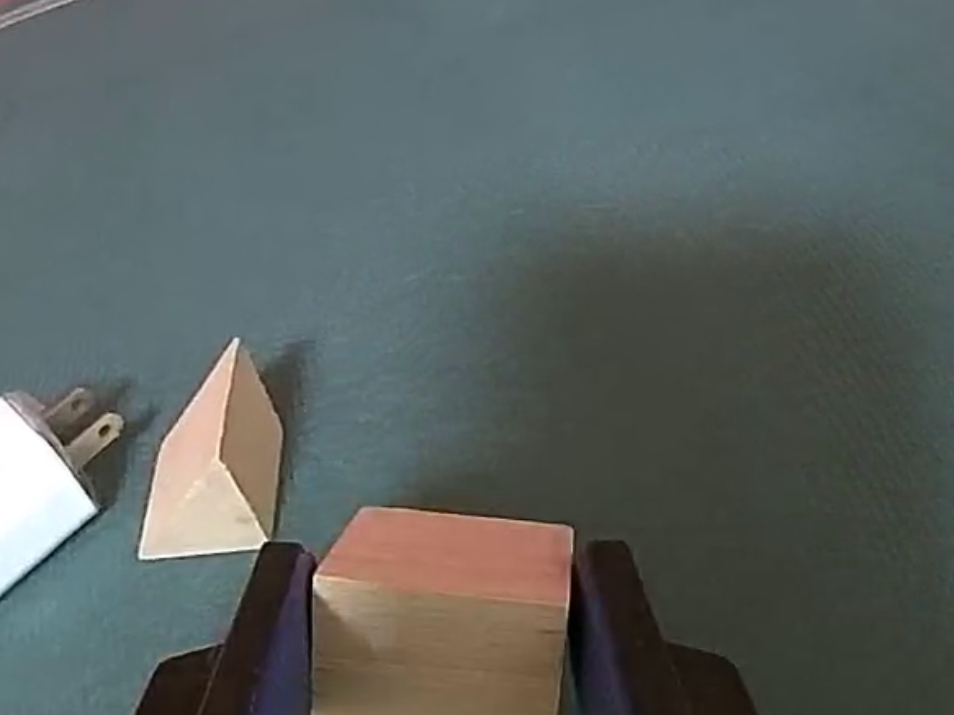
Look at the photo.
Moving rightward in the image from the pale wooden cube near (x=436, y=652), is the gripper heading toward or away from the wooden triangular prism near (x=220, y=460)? away from
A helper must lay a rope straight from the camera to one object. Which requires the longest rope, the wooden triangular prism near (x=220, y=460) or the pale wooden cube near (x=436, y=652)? the wooden triangular prism
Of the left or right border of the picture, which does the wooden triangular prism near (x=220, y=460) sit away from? right
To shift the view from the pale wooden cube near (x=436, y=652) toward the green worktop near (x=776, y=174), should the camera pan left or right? right
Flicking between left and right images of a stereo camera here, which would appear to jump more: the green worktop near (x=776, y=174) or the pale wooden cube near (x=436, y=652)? the pale wooden cube
